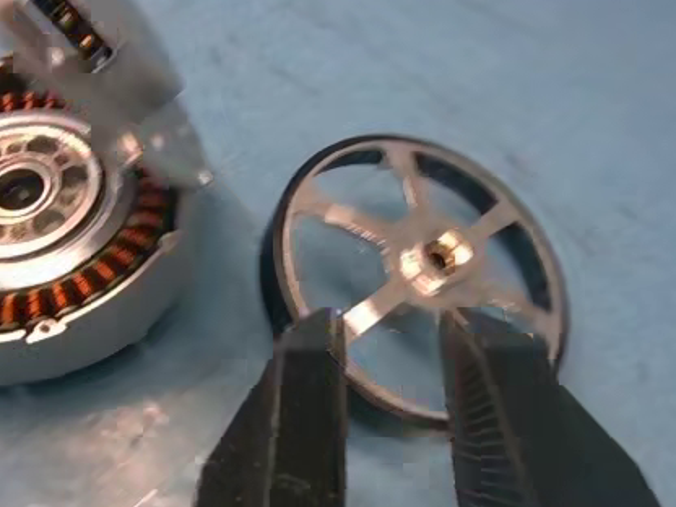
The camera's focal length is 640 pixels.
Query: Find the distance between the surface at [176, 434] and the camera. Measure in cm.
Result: 16.6
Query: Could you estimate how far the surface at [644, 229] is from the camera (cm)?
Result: 22.0
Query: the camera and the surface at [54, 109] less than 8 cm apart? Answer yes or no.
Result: no
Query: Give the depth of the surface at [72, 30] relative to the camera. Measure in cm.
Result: 10.7
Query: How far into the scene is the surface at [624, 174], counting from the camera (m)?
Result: 0.233
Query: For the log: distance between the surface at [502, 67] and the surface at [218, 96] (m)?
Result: 0.114
